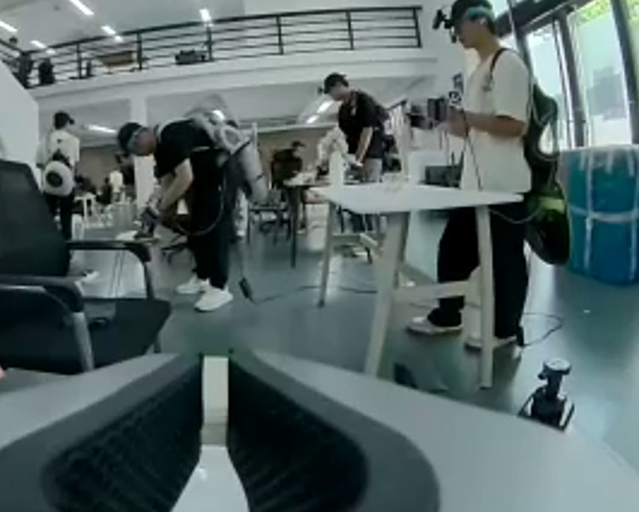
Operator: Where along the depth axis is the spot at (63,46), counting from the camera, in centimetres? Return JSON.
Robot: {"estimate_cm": 484.3}
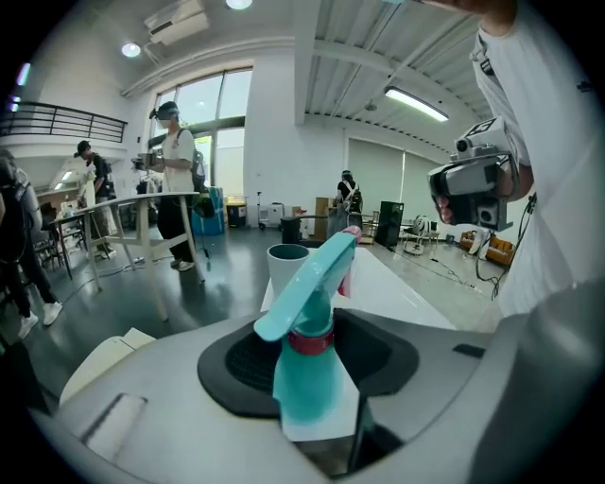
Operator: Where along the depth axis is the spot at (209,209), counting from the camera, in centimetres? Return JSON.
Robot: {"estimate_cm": 124.4}
